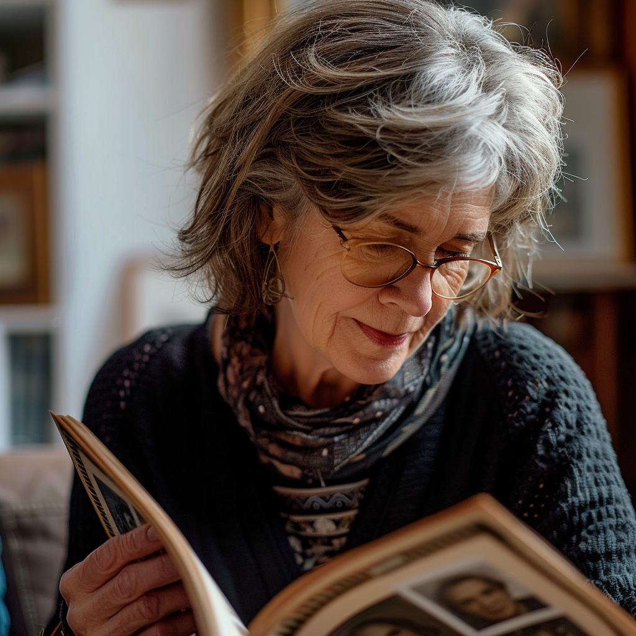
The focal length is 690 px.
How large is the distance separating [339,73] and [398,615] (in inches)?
22.2

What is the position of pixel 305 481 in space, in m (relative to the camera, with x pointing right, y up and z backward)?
(-0.02, -0.24, -1.02)

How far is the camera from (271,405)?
1.02 m

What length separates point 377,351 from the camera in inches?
34.6

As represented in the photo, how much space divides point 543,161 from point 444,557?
0.58 m

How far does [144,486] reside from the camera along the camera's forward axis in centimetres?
106

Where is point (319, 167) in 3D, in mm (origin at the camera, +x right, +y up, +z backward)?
(2, 174, -797)

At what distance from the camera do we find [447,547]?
469mm

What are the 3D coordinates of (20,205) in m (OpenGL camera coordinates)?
(-1.03, 0.39, -2.40)

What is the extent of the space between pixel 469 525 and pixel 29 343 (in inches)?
94.1

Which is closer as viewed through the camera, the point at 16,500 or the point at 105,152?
the point at 16,500

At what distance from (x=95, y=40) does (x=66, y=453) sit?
1669 millimetres

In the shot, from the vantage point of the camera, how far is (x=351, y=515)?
1.02 metres

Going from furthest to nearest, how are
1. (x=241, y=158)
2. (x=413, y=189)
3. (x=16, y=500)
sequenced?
(x=16, y=500) → (x=241, y=158) → (x=413, y=189)

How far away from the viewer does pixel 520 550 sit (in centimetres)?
47

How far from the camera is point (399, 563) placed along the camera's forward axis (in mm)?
485

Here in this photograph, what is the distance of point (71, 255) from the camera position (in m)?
2.44

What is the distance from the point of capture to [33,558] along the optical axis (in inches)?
49.8

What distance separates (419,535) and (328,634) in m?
0.14

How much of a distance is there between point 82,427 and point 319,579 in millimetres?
279

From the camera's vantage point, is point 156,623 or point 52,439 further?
point 52,439

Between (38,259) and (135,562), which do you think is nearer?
(135,562)

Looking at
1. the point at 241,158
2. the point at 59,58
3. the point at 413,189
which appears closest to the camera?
the point at 413,189
